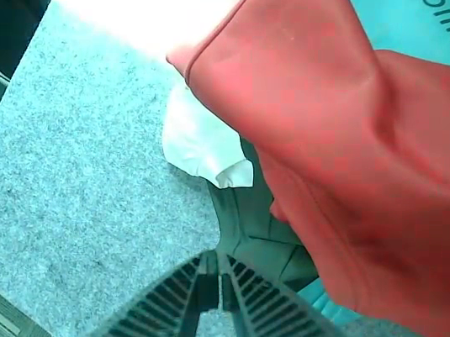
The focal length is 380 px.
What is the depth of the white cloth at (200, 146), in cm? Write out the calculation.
True span ≈ 7.3 cm
Edges: (166, 113), (244, 187)
Apparent span = sqrt((244 - 166)^2 + (187 - 113)^2) = 108 px
Depth = focal length * true span / apparent span = 380 * 7.3 / 108 = 25.7 cm
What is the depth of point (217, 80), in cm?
18.6
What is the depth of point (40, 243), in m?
0.311
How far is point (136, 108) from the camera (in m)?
0.295
